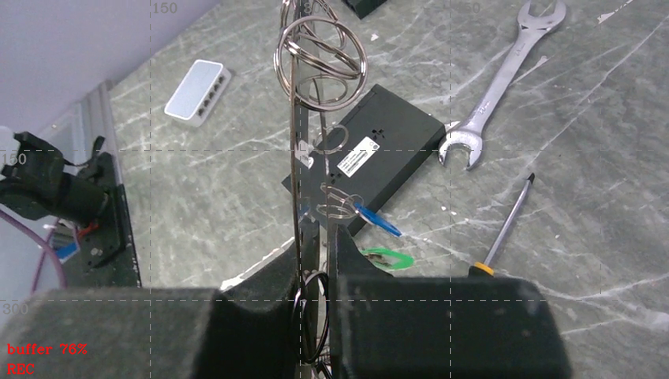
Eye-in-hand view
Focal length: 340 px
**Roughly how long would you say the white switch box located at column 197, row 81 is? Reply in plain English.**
In the real world, the longest dimension of the white switch box located at column 197, row 81 is about 10.7 centimeters.

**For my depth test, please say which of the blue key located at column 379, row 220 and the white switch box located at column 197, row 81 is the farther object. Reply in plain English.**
Of the blue key located at column 379, row 220 and the white switch box located at column 197, row 81, the one with the larger depth is the white switch box.

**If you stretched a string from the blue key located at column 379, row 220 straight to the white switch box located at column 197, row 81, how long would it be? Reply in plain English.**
The distance of the blue key located at column 379, row 220 from the white switch box located at column 197, row 81 is about 37.3 centimeters.

